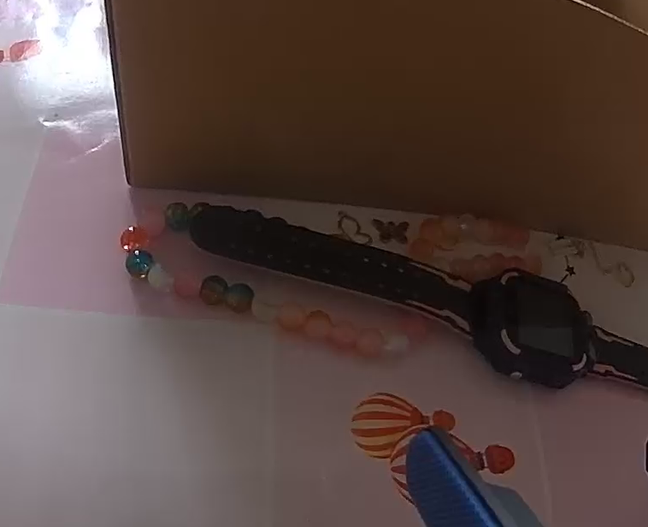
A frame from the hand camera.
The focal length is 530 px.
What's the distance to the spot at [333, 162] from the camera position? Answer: Approximately 21.6 cm
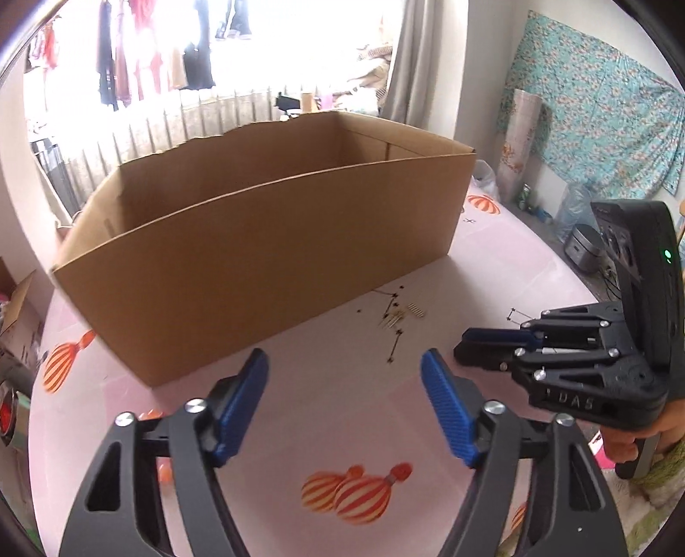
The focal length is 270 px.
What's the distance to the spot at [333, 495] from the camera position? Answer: Approximately 9.6 cm
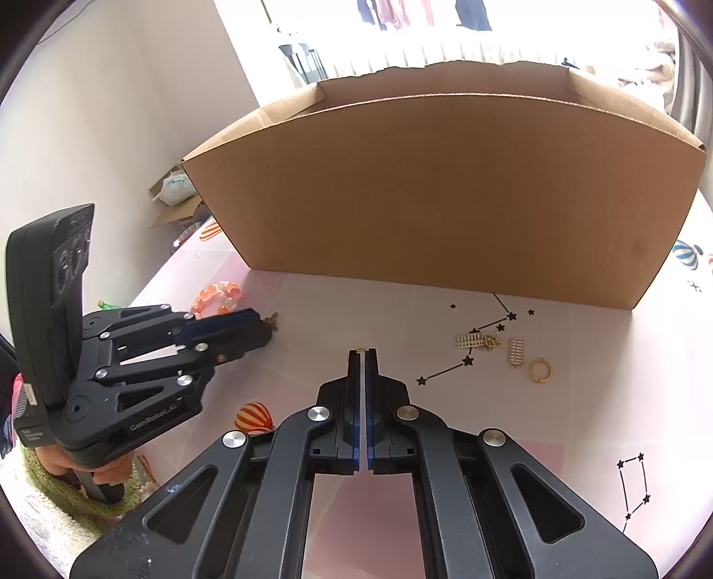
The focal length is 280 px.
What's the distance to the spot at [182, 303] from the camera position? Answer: Approximately 23.1 cm
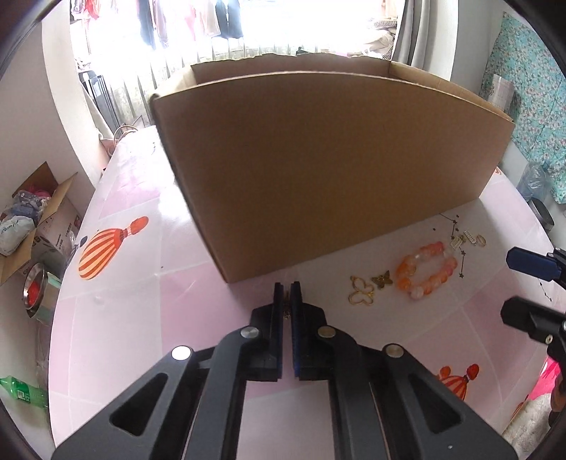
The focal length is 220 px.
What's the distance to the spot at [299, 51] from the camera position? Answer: Approximately 117.3 cm
